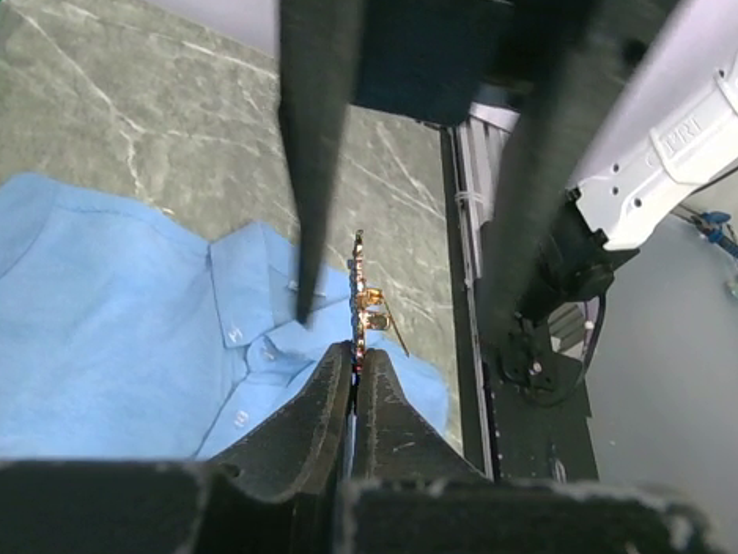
Between the spot at pixel <471, 405> and the spot at pixel <693, 406>, how far is it, in centimetres? Answer in a sentence.
=> The actual distance between the spot at pixel <693, 406> and the spot at pixel <471, 405> is close to 32.7 centimetres.
Say the depth of the spot at pixel <450, 38>. In centimetres, please. Answer in a sentence.
=> The camera is separated from the spot at pixel <450, 38> by 16.3 centimetres.
The spot at pixel <197, 432> and the spot at pixel <726, 202>: distance, in centimetres? Answer in a sentence.
=> The Euclidean distance from the spot at pixel <197, 432> to the spot at pixel <726, 202> measures 99.9 centimetres.
Need depth of the spot at pixel <471, 405> from the camera. In centimetres, please. Answer in a sentence.
=> The spot at pixel <471, 405> appears at a camera distance of 55.2 centimetres.
The spot at pixel <365, 205> and the spot at pixel <450, 38>: distance, in centimetres? Answer in a sentence.
=> The spot at pixel <365, 205> and the spot at pixel <450, 38> sit about 46.5 centimetres from each other.
Checking: how far is the spot at pixel <342, 408> from my camera right now, in centimetres? Answer in a sentence.
=> As far as I can tell, the spot at pixel <342, 408> is 10.4 centimetres from the camera.
